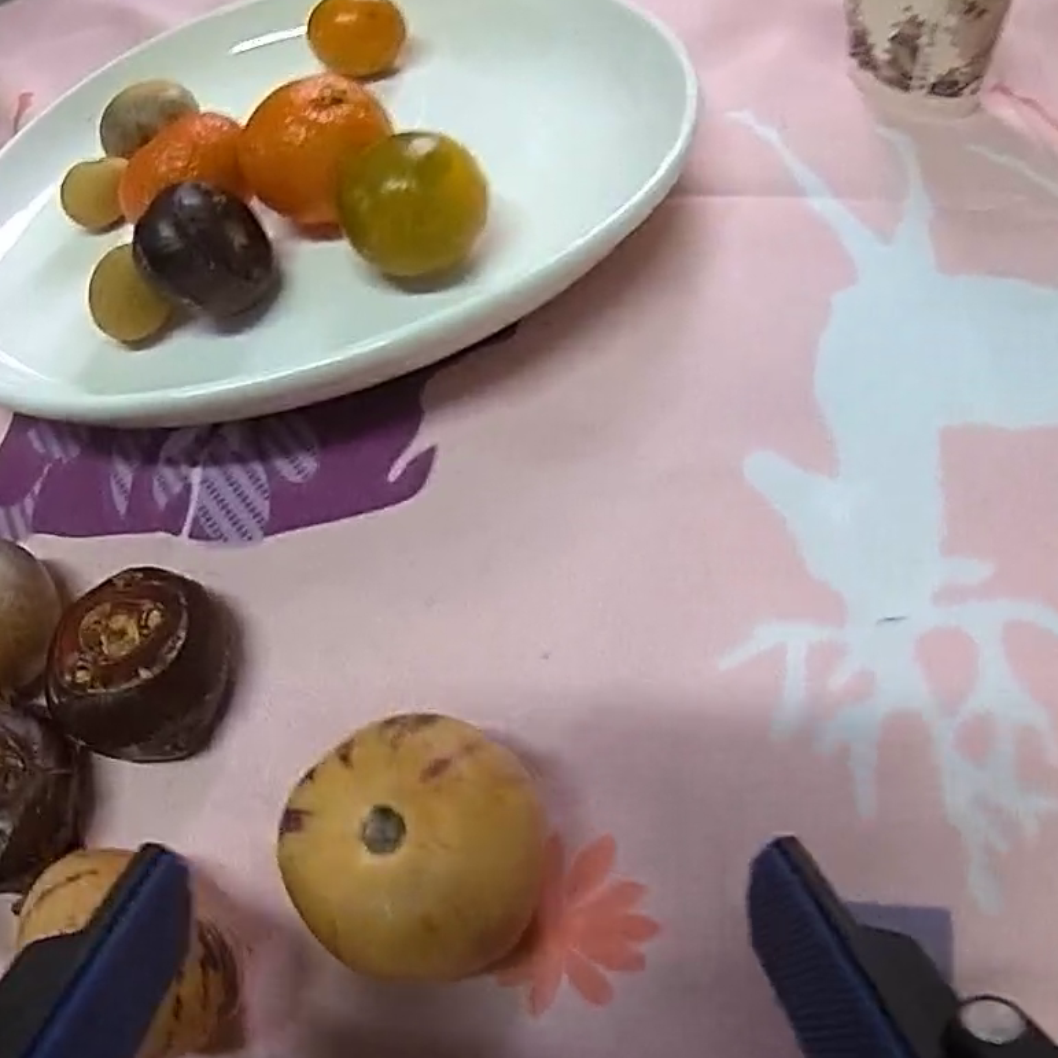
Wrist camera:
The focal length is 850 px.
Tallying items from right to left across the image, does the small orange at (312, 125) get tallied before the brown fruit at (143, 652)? yes
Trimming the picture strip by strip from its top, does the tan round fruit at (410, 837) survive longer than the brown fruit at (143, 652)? yes
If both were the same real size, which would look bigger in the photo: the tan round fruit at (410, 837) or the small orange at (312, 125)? the tan round fruit
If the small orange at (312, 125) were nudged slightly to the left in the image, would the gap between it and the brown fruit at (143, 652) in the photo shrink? yes
